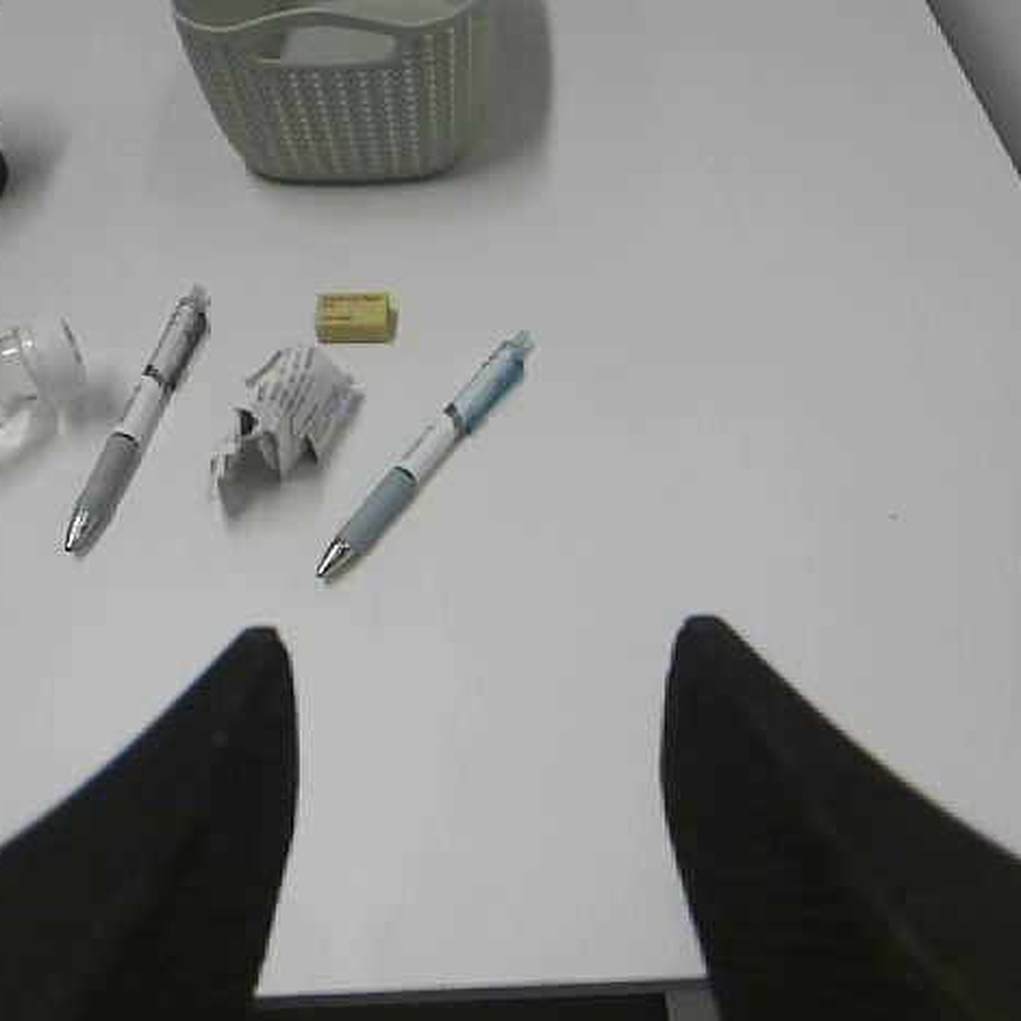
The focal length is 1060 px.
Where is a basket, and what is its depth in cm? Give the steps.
Location: (337, 87)
Edges: (203, 91), (485, 91)
Size in the image = 485 - 203 = 282 px
Real size ≈ 13.2 cm
Depth = focal length * real size / size in the image = 1060 * 13.2 / 282 = 49.6 cm
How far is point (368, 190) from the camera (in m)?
0.54
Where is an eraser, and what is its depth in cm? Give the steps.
Location: (350, 316)
Edges: (318, 318), (394, 318)
Size in the image = 394 - 318 = 76 px
Real size ≈ 3.4 cm
Depth = focal length * real size / size in the image = 1060 * 3.4 / 76 = 47.4 cm
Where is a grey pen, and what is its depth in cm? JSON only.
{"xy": [181, 337], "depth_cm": 46.7}
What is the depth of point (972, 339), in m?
0.45
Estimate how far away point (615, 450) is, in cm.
42.8
